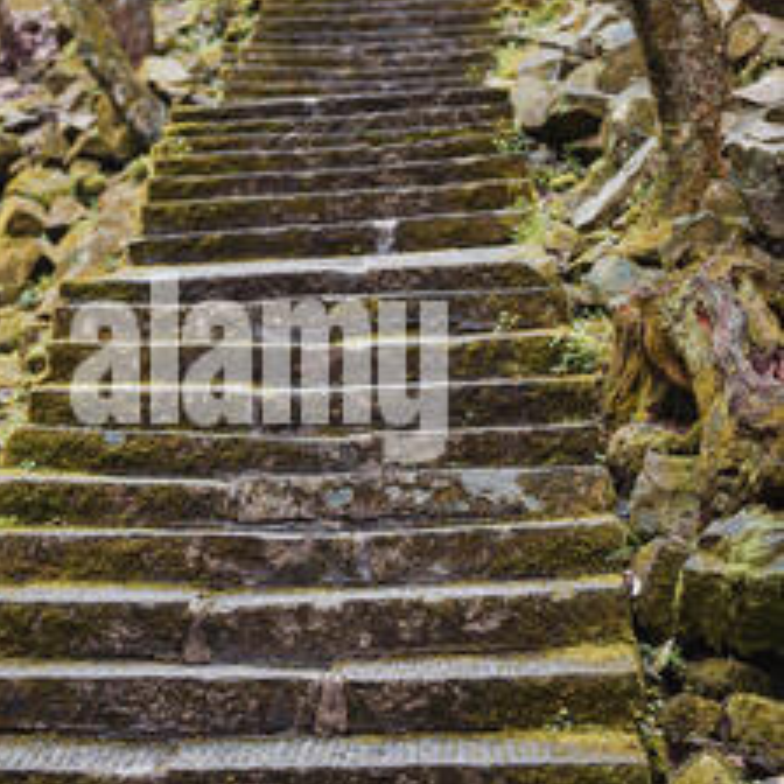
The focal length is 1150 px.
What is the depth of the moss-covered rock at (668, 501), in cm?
396.6
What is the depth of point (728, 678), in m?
3.457
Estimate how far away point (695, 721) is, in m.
3.424
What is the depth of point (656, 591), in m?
3.725
